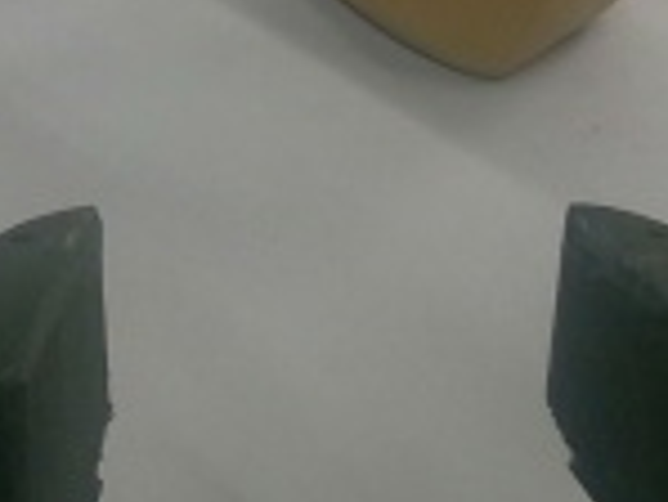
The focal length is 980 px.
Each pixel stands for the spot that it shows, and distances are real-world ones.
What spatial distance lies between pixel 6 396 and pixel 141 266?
0.342 feet

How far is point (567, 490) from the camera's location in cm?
15.9

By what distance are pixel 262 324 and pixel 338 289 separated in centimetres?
1.7

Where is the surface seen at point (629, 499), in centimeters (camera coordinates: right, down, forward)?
(2.7, 2.3, 9.0)

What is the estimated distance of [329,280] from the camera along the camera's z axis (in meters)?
0.18

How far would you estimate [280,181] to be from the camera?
0.631ft

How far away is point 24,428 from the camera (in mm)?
71

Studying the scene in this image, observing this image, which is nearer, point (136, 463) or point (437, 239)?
point (136, 463)

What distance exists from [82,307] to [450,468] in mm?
85

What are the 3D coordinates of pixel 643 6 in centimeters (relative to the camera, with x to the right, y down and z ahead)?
(7.7, -6.1, 25.2)

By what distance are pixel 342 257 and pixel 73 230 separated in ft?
0.30

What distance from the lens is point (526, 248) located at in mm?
192

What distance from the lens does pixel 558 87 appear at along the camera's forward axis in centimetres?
22.6

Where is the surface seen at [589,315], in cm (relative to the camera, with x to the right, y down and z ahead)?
(2.5, 0.6, 9.7)

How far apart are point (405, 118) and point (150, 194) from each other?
0.06m

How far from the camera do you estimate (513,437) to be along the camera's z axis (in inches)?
6.46

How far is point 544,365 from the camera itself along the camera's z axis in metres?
0.17

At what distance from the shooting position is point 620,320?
9.1 cm
